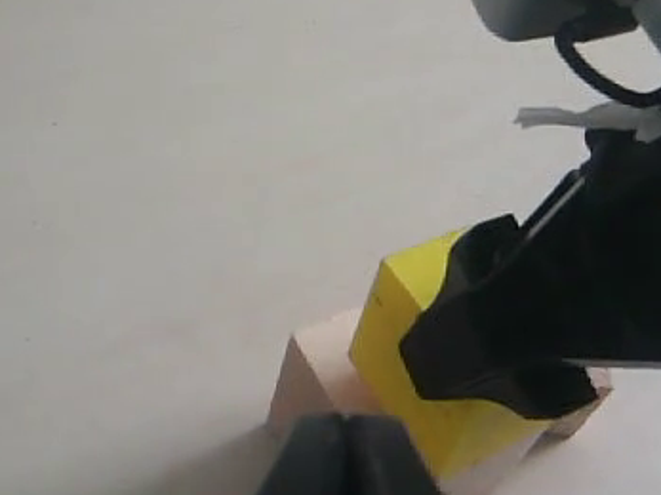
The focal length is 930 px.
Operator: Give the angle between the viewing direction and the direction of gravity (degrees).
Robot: About 38°
